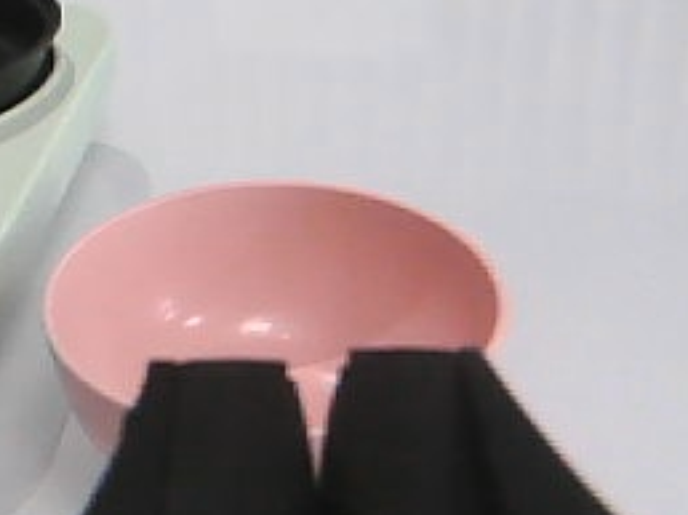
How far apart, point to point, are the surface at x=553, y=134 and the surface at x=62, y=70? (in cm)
Straight line: 23.7 cm.
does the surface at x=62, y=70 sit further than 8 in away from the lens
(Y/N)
Y
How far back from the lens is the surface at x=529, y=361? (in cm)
Maybe 45.9 cm.
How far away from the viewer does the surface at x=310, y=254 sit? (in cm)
43.2 cm from the camera.
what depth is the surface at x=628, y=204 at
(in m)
I'd say 0.562 m.
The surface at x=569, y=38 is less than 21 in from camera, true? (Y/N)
N
